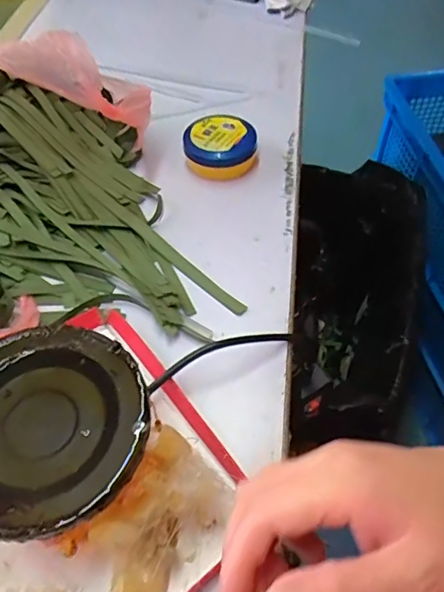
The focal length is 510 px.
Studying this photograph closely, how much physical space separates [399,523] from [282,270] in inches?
10.45

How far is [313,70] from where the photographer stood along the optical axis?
1.168m

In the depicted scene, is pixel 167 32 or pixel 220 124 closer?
pixel 220 124

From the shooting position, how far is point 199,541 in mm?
306

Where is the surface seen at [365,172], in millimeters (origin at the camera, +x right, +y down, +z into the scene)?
(274, -234, 968)

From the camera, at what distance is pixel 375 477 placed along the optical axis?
206 mm

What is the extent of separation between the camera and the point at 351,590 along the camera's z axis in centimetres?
18.9

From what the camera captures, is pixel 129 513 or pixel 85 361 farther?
pixel 85 361

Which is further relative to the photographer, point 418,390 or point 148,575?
point 418,390

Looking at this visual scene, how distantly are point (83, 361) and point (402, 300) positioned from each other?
2.840 ft

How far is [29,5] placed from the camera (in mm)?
797

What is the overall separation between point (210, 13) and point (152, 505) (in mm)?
737

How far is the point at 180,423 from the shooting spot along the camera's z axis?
354 mm

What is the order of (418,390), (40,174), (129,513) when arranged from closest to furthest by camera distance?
1. (129,513)
2. (40,174)
3. (418,390)

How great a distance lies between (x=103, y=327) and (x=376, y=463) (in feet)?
0.802

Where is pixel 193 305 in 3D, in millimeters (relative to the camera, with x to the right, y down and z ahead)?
(-24, 8, 416)

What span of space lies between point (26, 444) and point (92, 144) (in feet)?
1.148

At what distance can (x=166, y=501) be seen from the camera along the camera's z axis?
0.273 m

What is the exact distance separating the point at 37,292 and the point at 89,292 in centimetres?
4.4

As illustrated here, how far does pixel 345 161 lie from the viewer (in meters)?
1.412

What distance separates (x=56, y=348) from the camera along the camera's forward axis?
0.981 feet

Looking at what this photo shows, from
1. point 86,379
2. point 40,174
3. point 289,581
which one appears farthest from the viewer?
point 40,174

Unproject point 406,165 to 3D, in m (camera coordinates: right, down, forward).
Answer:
(0.362, -0.256, 0.997)
